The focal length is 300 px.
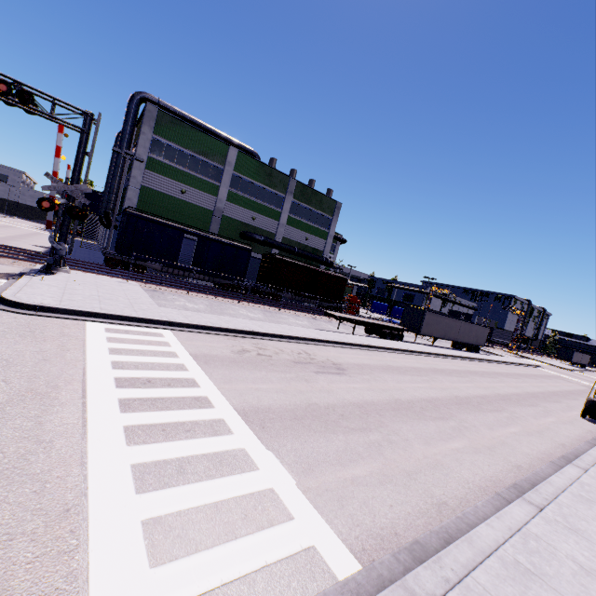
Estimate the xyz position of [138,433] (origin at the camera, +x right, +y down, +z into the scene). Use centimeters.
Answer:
(-274, 232, 511)

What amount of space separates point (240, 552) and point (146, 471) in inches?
71.0

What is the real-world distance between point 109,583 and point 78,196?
60.5 ft

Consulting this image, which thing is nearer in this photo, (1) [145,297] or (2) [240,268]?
(1) [145,297]

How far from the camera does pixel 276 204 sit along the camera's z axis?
36.0 meters

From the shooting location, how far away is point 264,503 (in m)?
4.30

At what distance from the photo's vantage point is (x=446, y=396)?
13.0 m

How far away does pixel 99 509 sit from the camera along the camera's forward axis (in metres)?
3.53

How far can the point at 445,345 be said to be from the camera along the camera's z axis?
1590 inches

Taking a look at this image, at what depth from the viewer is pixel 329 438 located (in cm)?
667

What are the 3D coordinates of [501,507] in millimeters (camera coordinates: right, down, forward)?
(3838, 3944, 5621)

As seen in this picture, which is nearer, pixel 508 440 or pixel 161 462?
pixel 161 462

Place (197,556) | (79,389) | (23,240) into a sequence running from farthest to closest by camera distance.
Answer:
(23,240)
(79,389)
(197,556)

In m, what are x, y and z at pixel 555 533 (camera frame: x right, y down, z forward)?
(4.26, 3.89, 4.93)

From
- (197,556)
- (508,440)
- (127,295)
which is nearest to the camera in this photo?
(197,556)

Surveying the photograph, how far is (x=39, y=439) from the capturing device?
173 inches

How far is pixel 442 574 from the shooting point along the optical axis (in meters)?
3.54

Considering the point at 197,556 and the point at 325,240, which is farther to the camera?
the point at 325,240

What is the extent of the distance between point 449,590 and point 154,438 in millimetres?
4605

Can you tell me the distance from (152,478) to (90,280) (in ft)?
54.0

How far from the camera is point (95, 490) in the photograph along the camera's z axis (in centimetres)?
379

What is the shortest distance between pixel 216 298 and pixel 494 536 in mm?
22148

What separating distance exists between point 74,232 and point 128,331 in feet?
34.7
